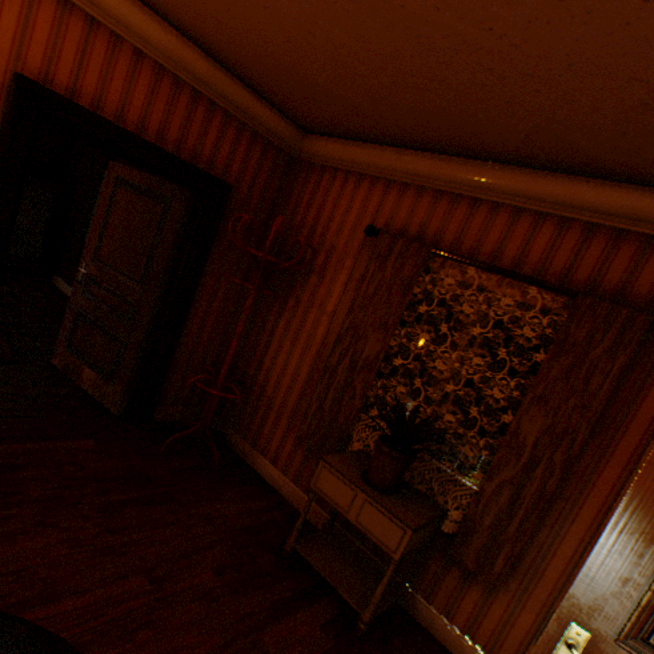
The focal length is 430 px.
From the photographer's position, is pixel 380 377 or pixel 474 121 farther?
pixel 380 377

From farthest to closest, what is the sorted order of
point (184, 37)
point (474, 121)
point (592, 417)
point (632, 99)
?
point (184, 37)
point (474, 121)
point (592, 417)
point (632, 99)

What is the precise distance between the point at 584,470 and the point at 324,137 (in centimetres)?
343

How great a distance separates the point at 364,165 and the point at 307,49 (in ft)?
4.32

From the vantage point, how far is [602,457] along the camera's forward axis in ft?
8.24

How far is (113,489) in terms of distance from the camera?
120 inches

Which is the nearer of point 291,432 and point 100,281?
point 291,432

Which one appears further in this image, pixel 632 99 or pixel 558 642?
pixel 632 99

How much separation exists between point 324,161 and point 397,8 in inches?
88.4

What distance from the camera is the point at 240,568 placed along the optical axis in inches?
110

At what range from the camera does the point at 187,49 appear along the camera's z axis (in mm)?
3227

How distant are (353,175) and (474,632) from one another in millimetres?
3715

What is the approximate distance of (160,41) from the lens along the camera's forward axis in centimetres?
312

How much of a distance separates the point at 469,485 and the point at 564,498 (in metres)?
15.6

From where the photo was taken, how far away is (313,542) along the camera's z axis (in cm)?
310

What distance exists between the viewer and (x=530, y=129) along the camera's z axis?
2.46 meters

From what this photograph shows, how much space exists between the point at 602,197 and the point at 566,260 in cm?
40

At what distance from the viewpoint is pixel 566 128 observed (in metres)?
2.30

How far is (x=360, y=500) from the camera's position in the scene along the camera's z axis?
272 centimetres

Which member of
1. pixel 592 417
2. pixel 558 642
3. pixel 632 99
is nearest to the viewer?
pixel 558 642

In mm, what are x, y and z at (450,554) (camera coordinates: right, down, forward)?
(841, 1559, 2812)

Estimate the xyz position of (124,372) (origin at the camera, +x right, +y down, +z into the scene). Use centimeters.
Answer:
(-198, 45, 410)

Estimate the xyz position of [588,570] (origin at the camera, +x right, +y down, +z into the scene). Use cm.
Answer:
(100, 94, 158)
